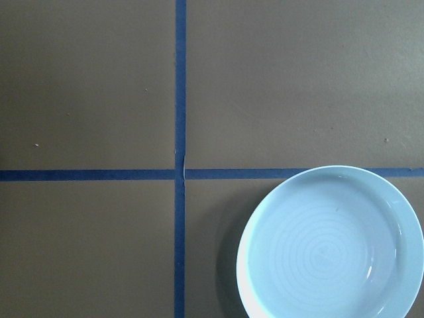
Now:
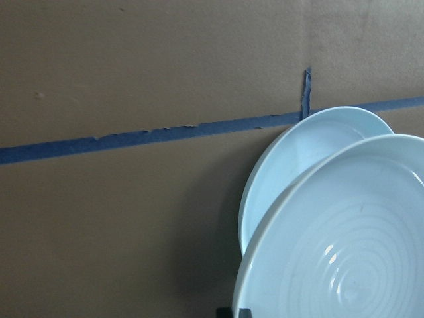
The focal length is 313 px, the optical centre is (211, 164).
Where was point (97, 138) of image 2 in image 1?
[411, 169]
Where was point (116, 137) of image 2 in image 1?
[421, 169]
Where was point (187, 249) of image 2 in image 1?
out of view
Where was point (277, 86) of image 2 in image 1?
out of view
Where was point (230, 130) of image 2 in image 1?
out of view
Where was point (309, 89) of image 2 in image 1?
out of view
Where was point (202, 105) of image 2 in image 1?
out of view
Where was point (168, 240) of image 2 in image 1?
out of view
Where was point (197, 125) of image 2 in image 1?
out of view
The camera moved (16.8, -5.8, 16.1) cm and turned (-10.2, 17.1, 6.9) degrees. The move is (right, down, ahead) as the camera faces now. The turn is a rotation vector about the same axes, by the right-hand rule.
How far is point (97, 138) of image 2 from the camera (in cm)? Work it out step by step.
Same point in image 1: (411, 169)
Lens distortion: small
With the camera's turn undone = (411, 169) rotated by (10.2, -17.1, -6.9) degrees = (296, 99)
Disparity in x = 296 - 97 = 199 px
Pixels from centre = 296 - 211 = 85 px
Depth = (focal length * move right - pixels from centre * move ahead) / disparity = (313 * 16.8 - 85 * 16.1) / 199 = (5258.4 - 1368.5) / 199 = 3889.9 / 199 = 19.5 cm
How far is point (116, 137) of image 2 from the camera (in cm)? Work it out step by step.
Same point in image 1: (421, 169)
Lens distortion: small
With the camera's turn undone = (421, 169) rotated by (10.2, -17.1, -6.9) degrees = (304, 98)
Disparity in x = 304 - 116 = 188 px
Pixels from centre = 304 - 211 = 93 px
Depth = (focal length * move right - pixels from centre * move ahead) / disparity = (313 * 16.8 - 93 * 16.1) / 188 = (5258.4 - 1497.3) / 188 = 3761.1 / 188 = 20.0 cm
